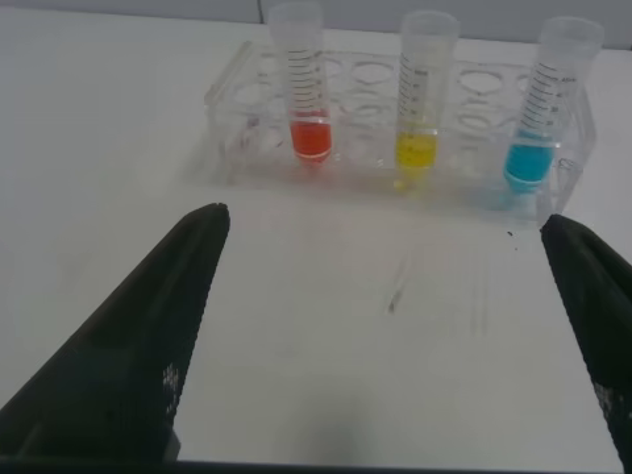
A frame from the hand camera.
does the camera sit more than 20 inches from the tube rack @ (370, 148)
No.
does the camera sit more than 20 inches from the point at (436, 311)
No.
does the camera sit more than 6 inches from the point at (606, 302)
No.
does the camera sit more than 6 inches from the point at (424, 386)
Yes.
does the camera sit more than 20 inches from the point at (424, 92)
No.
does the camera sit more than 7.3 inches from the point at (460, 306)
Yes.
